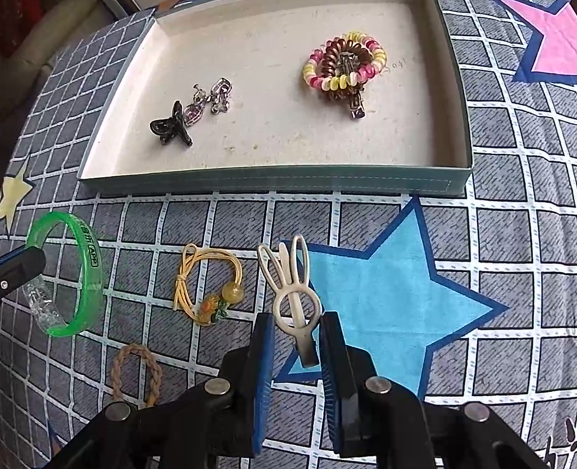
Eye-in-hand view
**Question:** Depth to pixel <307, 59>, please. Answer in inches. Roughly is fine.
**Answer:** 9 inches

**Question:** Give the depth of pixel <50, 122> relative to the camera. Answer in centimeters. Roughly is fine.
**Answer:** 35 centimeters

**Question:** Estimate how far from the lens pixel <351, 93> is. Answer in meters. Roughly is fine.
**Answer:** 0.20 meters

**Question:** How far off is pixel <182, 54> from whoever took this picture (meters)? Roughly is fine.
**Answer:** 0.29 meters

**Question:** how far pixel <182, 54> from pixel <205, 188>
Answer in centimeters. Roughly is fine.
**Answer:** 18 centimeters

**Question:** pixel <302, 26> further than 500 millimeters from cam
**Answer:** nope

